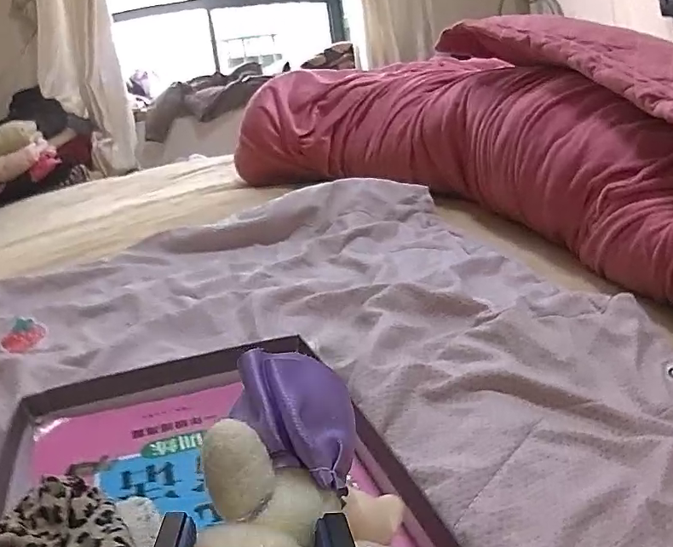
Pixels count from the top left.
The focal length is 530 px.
the spot at x=380, y=474 observed depth (centimeters)	28
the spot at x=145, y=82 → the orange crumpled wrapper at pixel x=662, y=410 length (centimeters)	Not in frame.
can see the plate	No.
rolled pink quilt (x, y)	x=607, y=164
